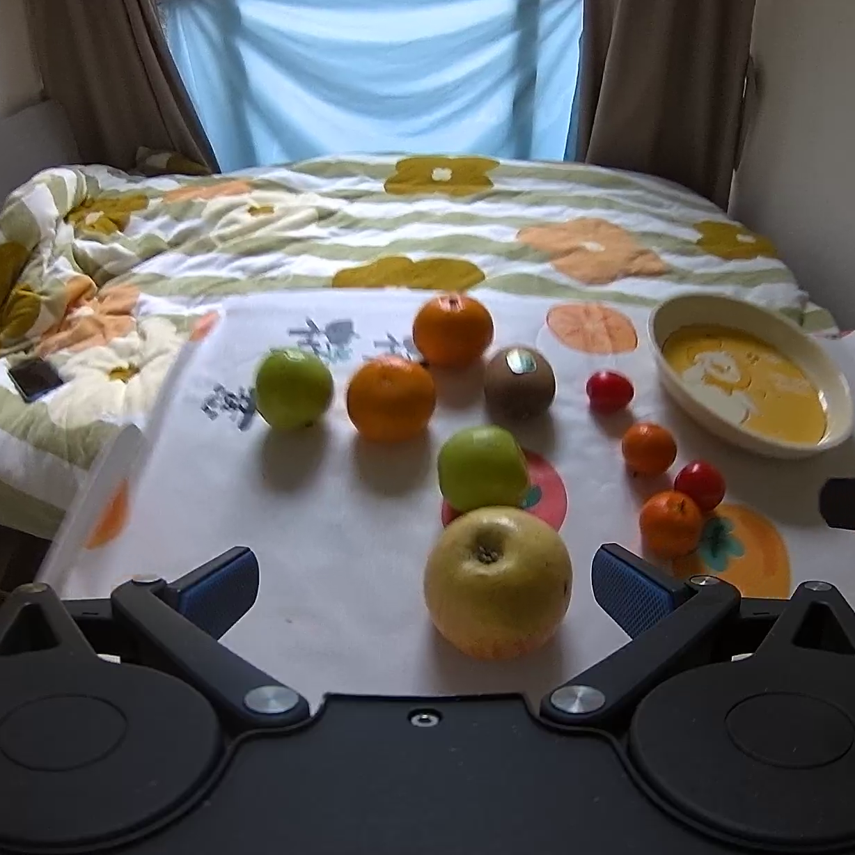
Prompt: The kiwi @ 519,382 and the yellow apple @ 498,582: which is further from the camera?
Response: kiwi

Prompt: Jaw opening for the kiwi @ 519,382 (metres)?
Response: 0.049

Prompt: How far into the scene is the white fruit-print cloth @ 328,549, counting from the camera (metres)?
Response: 0.288

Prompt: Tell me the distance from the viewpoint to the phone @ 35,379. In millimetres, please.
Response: 695

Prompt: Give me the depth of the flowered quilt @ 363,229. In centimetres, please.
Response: 100.7

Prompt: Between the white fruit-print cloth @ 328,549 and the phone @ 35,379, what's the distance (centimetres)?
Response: 74.5

